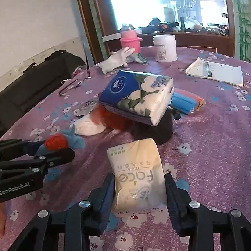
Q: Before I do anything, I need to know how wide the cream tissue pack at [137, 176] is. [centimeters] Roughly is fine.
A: 4 centimeters
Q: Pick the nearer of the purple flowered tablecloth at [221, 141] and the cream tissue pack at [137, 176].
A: The cream tissue pack
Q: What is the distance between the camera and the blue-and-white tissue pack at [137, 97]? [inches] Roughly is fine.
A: 5 inches
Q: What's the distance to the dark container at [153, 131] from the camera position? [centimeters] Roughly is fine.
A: 18 centimeters
